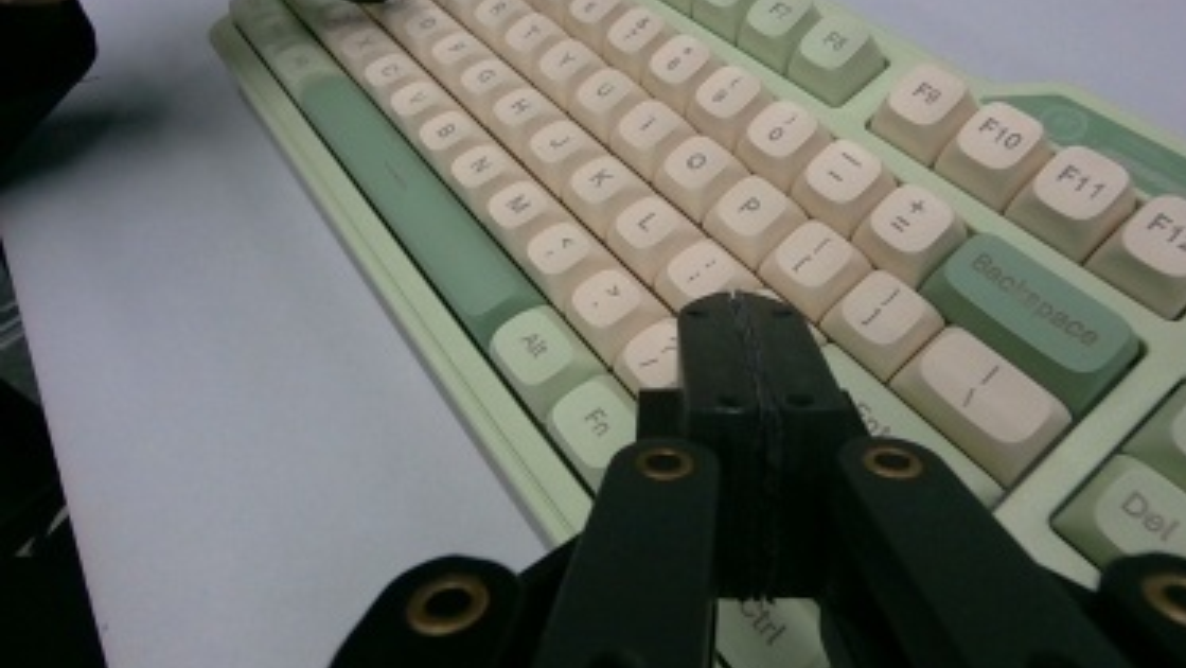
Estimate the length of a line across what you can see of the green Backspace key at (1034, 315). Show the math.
Actual size ≈ 1.7 cm
Opposite edges: (1006, 352), (1060, 282)
Apparent size = √((1060 - 1006)² + (352 - 282)²) = 88 px
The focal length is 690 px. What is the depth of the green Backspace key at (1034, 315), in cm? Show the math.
Distance from the camera = focal length · actual size / apparent size = 690 · 1.7 / 88 = 13.3 cm
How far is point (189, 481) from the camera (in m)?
0.176
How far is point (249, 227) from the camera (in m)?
0.223
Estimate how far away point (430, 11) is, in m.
0.218
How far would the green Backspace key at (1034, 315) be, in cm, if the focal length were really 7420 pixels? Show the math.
Distance from the camera = focal length · actual size / apparent size = 7420 · 1.7 / 88 = 143.3 cm
